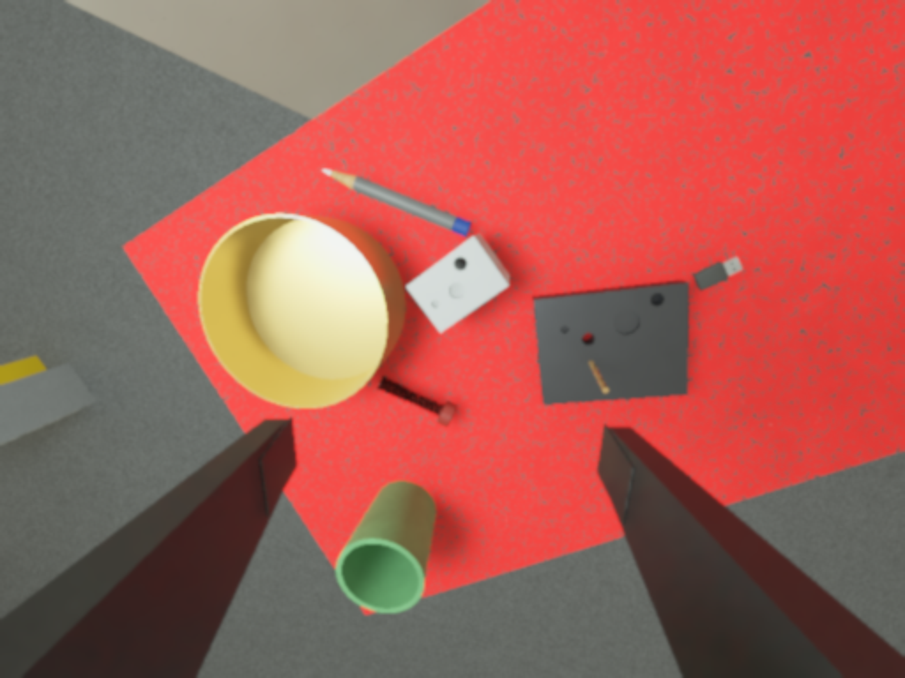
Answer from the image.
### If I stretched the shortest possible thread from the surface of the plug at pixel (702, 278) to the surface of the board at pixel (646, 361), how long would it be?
9 millimeters

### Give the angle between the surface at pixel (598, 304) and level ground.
0 deg

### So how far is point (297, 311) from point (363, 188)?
138 millimeters

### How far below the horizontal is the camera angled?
72 deg

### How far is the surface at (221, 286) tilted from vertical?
1 deg

